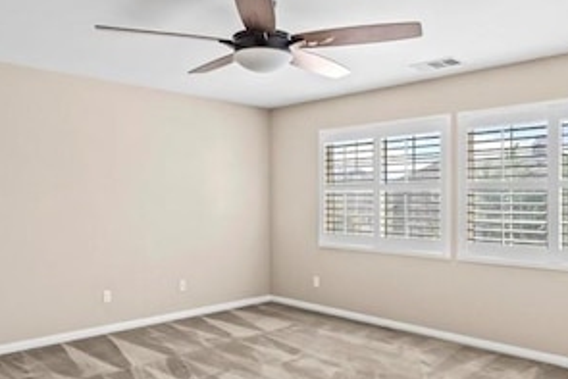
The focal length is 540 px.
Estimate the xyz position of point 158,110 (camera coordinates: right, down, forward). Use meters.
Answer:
(-1.31, -0.83, 5.78)

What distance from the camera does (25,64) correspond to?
15.8 feet

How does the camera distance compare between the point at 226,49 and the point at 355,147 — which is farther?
the point at 355,147

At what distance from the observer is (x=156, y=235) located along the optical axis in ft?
18.9

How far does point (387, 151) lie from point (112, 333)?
3.32 metres

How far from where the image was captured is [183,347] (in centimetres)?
487

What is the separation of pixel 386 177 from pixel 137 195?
2589 mm

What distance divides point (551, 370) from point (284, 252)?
11.1 feet

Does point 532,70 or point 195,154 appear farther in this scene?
point 195,154

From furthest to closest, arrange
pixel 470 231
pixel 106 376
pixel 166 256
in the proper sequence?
1. pixel 166 256
2. pixel 470 231
3. pixel 106 376

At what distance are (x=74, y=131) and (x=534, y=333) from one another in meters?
4.47

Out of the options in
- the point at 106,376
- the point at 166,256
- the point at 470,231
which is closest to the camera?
the point at 106,376

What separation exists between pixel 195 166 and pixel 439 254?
2818mm

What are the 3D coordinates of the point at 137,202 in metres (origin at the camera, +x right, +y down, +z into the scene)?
(-1.49, 0.14, 5.62)

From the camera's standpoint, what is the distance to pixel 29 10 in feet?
11.3

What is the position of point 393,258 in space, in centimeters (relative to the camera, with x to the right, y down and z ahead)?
(114, 72, 553)

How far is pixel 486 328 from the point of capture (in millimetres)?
4721

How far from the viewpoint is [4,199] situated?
15.7ft

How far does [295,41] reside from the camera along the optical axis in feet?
9.84

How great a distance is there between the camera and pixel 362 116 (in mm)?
5846

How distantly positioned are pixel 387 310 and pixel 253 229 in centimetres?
201

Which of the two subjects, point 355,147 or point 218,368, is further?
point 355,147

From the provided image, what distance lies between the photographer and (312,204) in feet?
21.0
